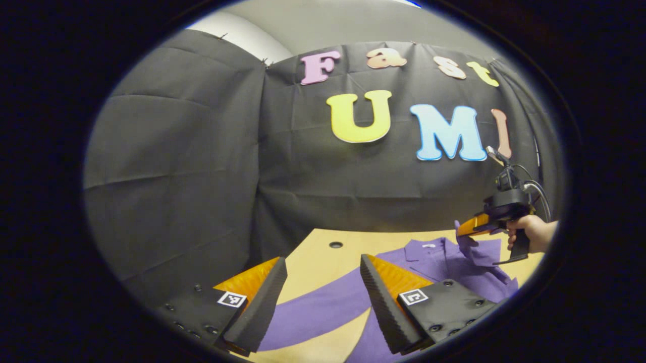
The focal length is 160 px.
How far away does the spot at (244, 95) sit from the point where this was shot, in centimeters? Estimated at 95.6 centimeters.
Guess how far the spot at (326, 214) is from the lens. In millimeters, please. It's 921 millimeters away.
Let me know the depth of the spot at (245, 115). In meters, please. Roughly 0.998 meters from the viewpoint.
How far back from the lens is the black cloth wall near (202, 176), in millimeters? Close to 709 millimeters.
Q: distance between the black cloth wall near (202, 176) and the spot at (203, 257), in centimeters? 51.8 centimeters
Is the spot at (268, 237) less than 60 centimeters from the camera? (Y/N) N
